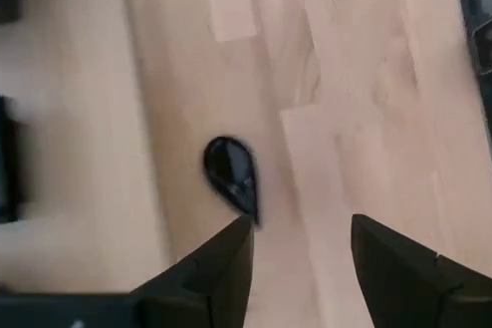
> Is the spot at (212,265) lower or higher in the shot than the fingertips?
Lower
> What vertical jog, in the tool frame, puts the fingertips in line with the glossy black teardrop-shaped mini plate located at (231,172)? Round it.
Down: 5 cm
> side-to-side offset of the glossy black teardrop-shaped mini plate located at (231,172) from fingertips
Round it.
Left: 5 cm
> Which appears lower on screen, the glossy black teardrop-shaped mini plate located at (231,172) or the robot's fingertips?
The robot's fingertips
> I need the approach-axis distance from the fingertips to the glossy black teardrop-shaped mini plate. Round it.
20 cm
